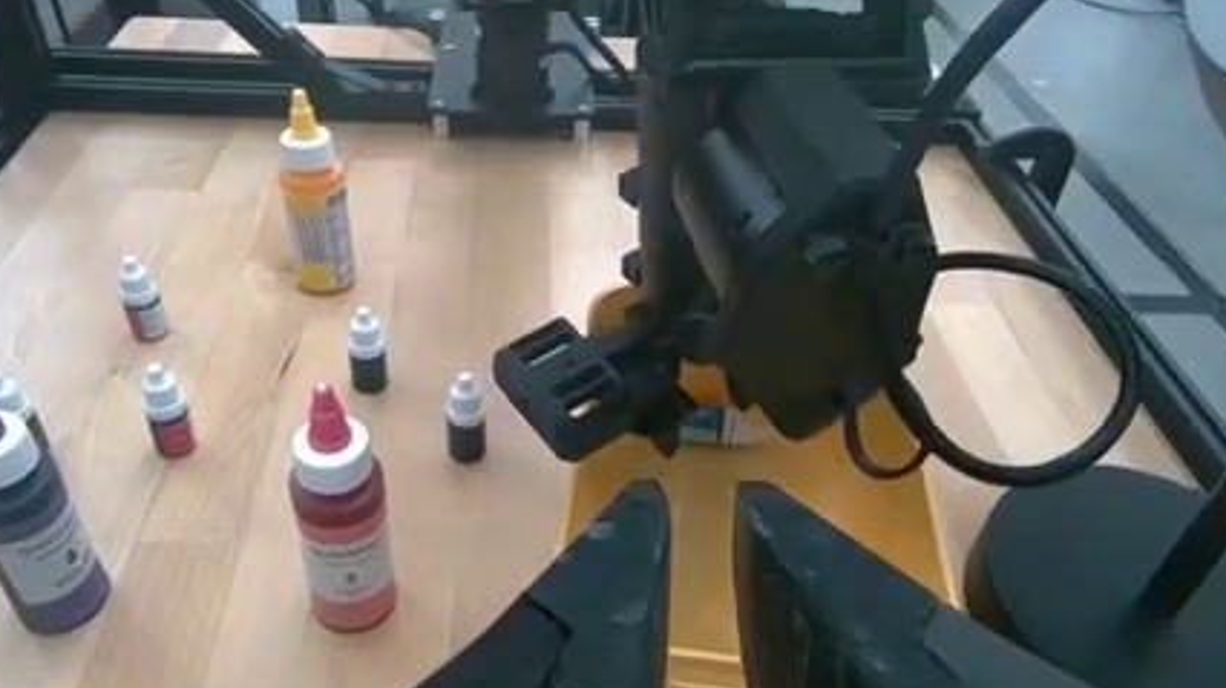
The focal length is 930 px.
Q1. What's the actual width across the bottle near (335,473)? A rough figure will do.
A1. Approx. 3 cm.

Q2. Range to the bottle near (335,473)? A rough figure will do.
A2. Approx. 32 cm.

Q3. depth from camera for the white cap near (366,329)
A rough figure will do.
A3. Approx. 48 cm.

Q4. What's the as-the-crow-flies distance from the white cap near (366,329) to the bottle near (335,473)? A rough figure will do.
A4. Approx. 17 cm.

